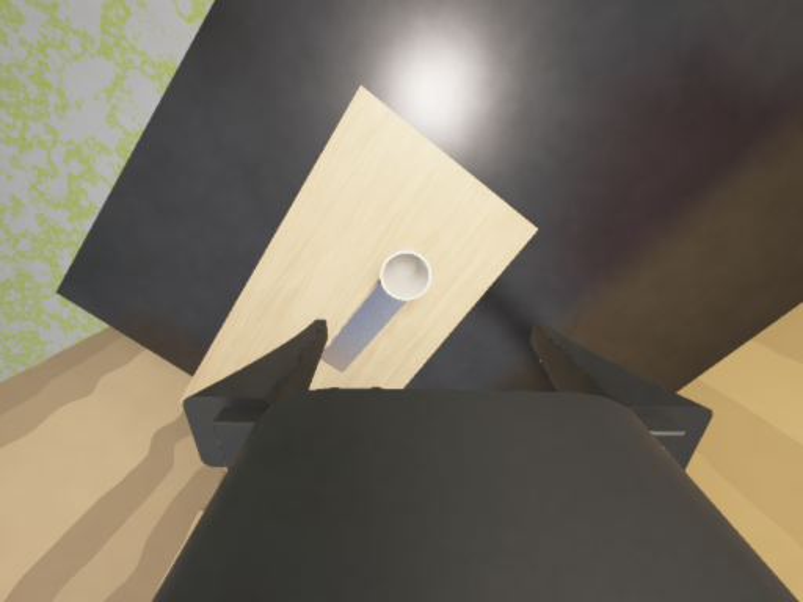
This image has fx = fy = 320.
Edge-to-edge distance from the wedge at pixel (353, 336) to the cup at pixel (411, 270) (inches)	0.6
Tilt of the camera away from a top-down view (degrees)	21
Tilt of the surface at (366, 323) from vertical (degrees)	79
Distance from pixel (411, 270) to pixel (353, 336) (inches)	5.6
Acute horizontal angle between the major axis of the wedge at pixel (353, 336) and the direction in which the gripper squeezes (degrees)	53
